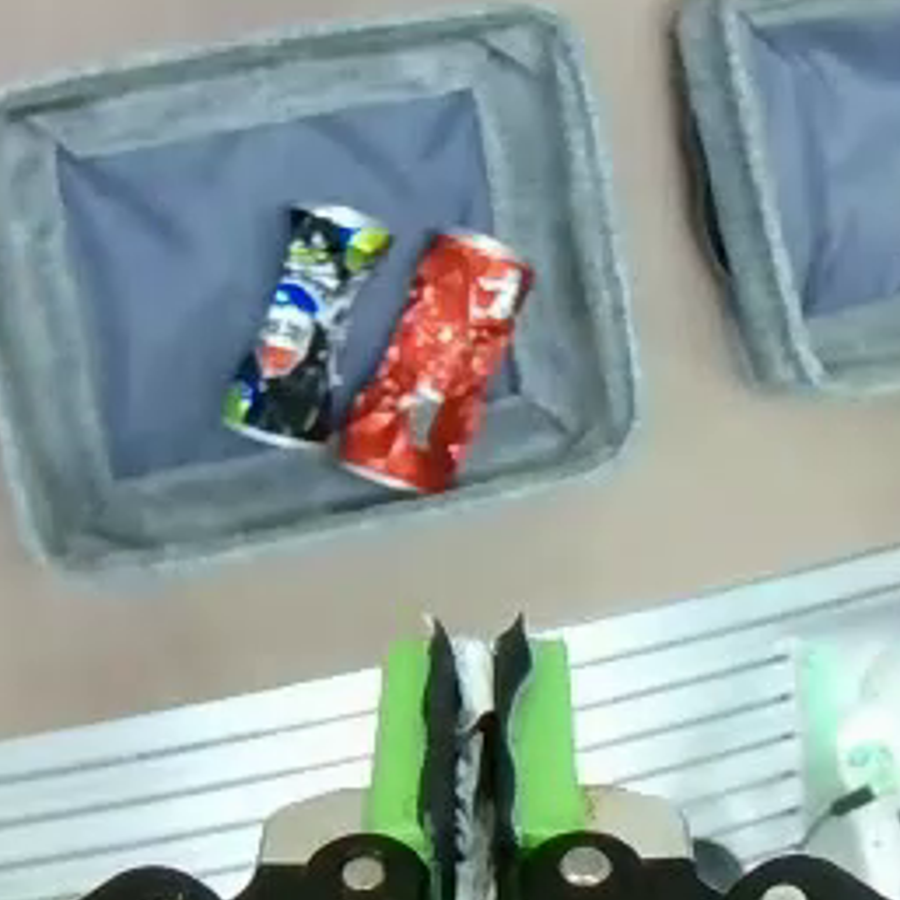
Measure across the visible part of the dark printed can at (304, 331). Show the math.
Real size ≈ 11.1 cm
Endpoints: (270, 443), (342, 209)
Size in the image = √((342 − 270)² + (443 − 209)²) = 245 px
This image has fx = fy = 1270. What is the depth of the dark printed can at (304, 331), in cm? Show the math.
Depth = focal length × real size ÷ size in the image = 1270 × 11.1 ÷ 245 = 57.5 cm
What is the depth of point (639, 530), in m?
0.661
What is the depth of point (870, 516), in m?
0.683
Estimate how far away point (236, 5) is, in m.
0.601
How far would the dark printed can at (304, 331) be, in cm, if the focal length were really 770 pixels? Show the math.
Depth = focal length × real size ÷ size in the image = 770 × 11.1 ÷ 245 = 34.9 cm
